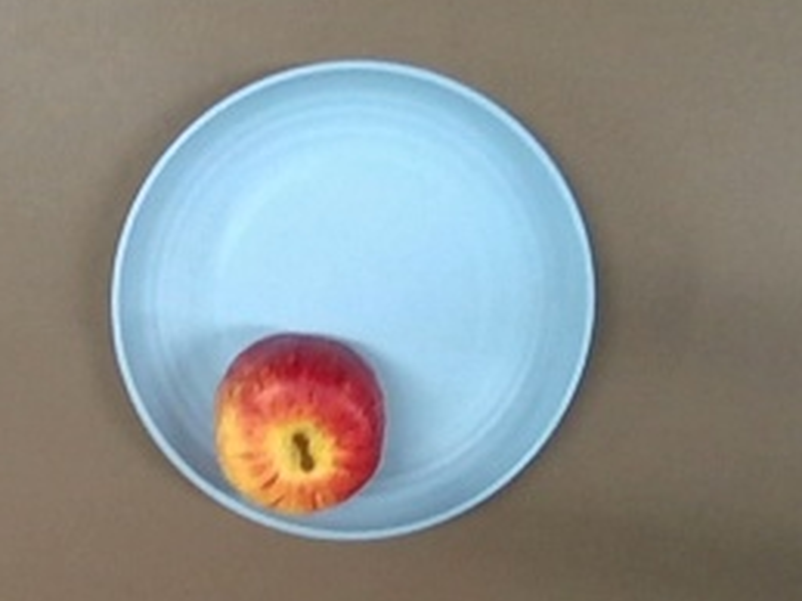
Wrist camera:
[request] How wide is the apple seen at 298,404, so I know how far to open the claw (cm)? No need to be exact.
[reply] Roughly 7 centimeters
[request] How wide is the light blue plate, so I know how far to open the claw (cm)? No need to be exact.
[reply] Roughly 20 centimeters
[request] Tell me the distance from the viewpoint to the apple seen at 298,404. Answer in cm. No need to be exact.
[reply] Roughly 47 centimeters
